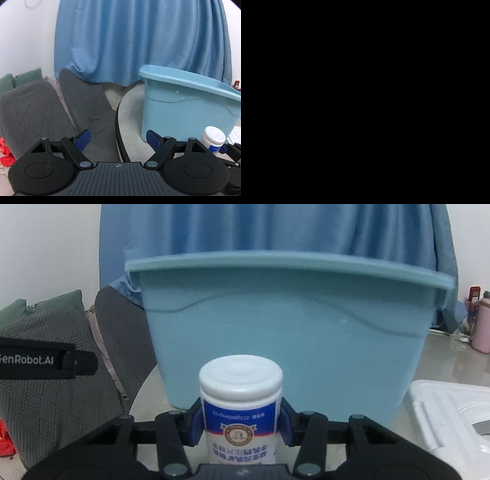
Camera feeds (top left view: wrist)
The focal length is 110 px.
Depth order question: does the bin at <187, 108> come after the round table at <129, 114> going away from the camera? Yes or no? no
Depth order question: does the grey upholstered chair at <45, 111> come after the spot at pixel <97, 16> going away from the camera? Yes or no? no
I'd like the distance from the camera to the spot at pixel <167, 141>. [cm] roughly 9.1 cm
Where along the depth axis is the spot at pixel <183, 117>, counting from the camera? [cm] roughly 20.2 cm
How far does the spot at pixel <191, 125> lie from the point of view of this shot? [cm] roughly 20.4 cm
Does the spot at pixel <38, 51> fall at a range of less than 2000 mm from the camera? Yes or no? yes
